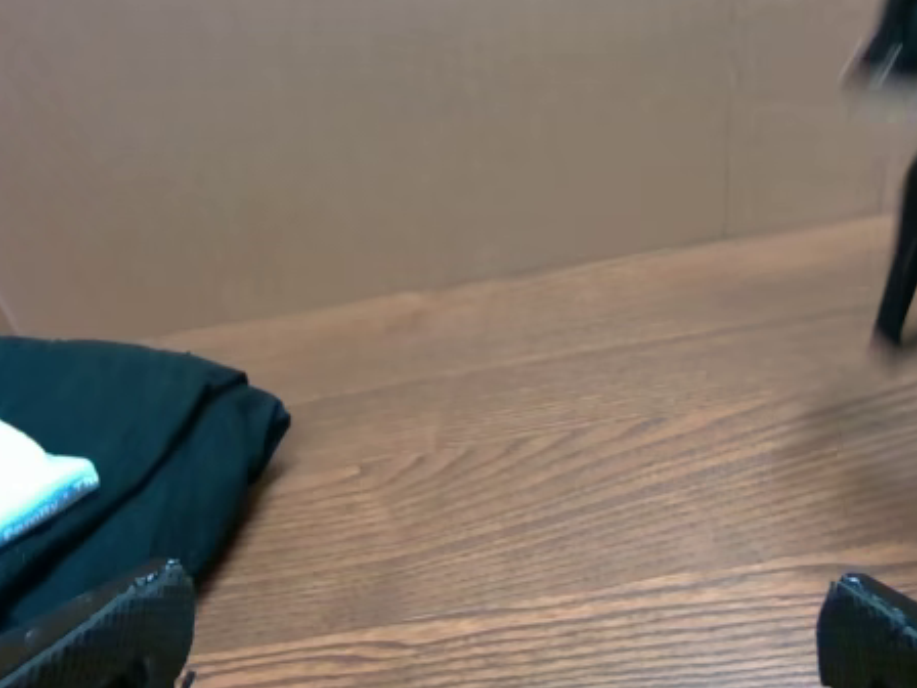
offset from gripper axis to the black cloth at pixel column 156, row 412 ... left by 18.6 centimetres, down by 10.4 centimetres
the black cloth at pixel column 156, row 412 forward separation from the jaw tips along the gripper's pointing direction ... 22.9 centimetres
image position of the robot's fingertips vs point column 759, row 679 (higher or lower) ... higher
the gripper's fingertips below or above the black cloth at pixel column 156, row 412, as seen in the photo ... below
